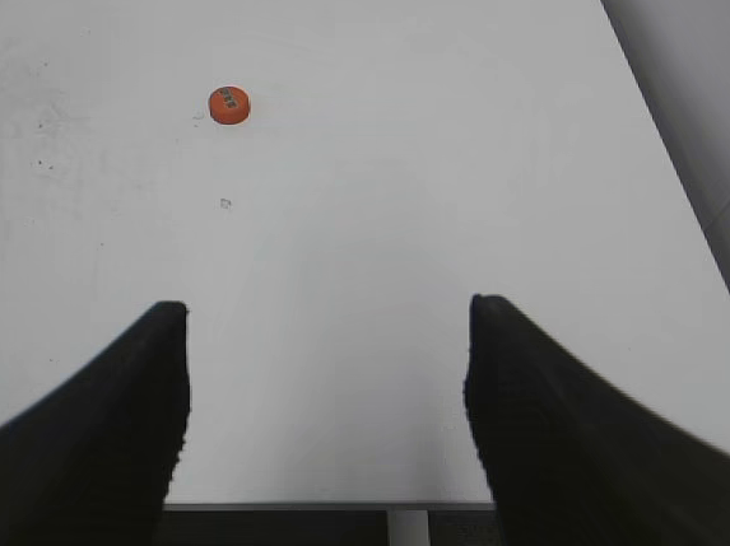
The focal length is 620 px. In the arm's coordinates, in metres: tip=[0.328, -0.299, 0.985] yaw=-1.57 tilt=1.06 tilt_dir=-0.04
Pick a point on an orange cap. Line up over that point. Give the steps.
Orange cap: pixel (228, 103)
Going straight down, the gripper lands at: (293, 542)
Error right in the picture ≈ -0.054 m
Error up in the picture ≈ 0.280 m
Picture right, in the arm's axes = (cos(yaw), sin(yaw)) = (cos(-1.57), sin(-1.57)) = (0.001, -1.000)
Picture up, in the arm's axes = (-sin(yaw), cos(yaw)) = (1.000, 0.001)
Move = error right * picture right + error up * picture up = -0.054 * (0.001, -1.000) + 0.280 * (1.000, 0.001) = (0.280, 0.054) m
Goal = tip + move = (0.328, -0.299) + (0.280, 0.054) = (0.608, -0.245) m
Length of the move = sqrt(0.280^2 + 0.054^2) = 0.285 m
Lined up already (within 0.02 m)? 0.285 >= 0.02, so no
